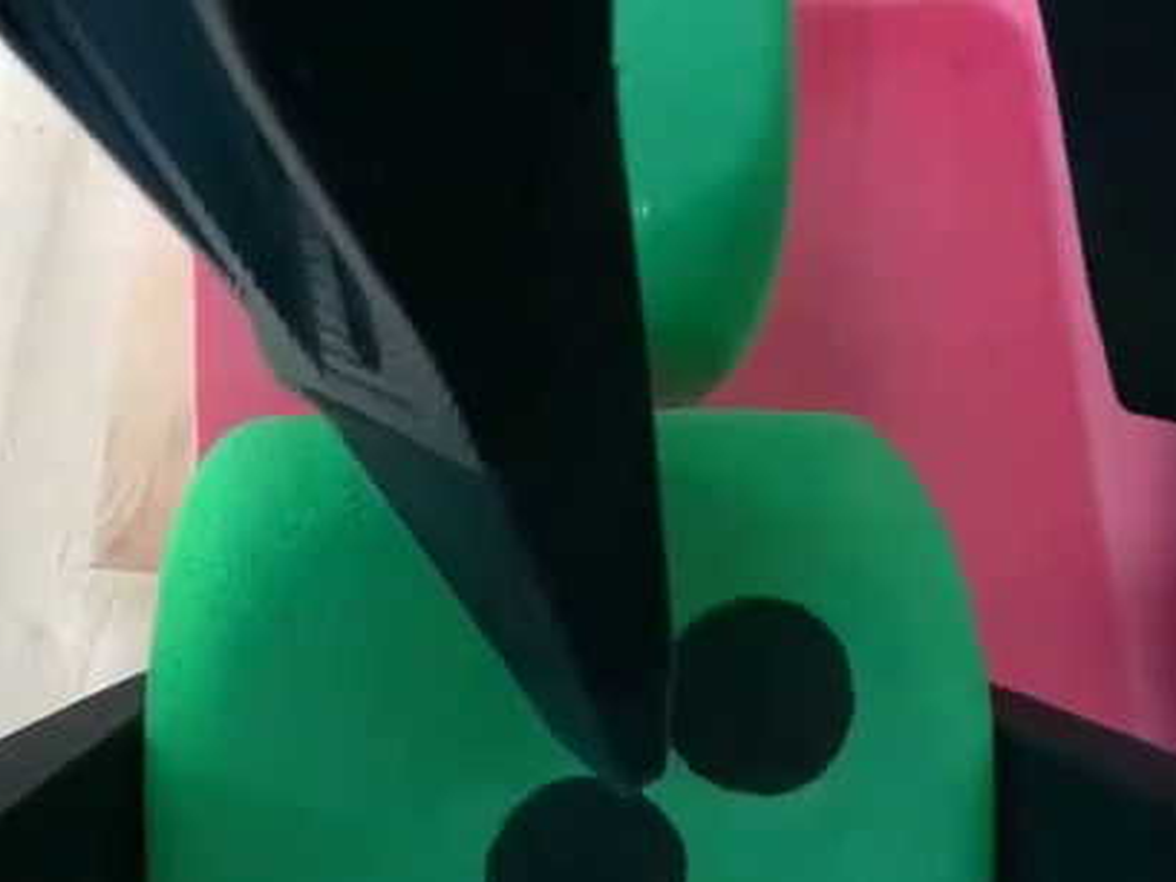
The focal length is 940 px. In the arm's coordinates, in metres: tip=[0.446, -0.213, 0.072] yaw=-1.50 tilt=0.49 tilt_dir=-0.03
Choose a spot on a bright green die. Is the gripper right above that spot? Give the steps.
Bright green die: pixel (404, 753)
Spot straight below the gripper: (552, 690)
Gap right in the picture ≈ -0.016 m
Gap up in the picture ≈ -0.005 m
Picture right, in the arm's axes = (cos(yaw), sin(yaw)) = (cos(-1.50), sin(-1.50)) = (0.071, -0.997)
Picture up, in the arm's axes = (-sin(yaw), cos(yaw)) = (0.997, 0.071)
Move = gap right × picture right + gap up × picture up = -0.016 × (0.071, -0.997) + (-0.005) × (0.997, 0.071) = (-0.006, 0.016) m
Goal = tip + move = (0.446, -0.213) + (-0.006, 0.016) = (0.440, -0.197) m
Length of the move = √((-0.006)² + 0.016²) = 0.017 m
Lined up (within 0.02 m)? 0.017 < 0.02, so yes
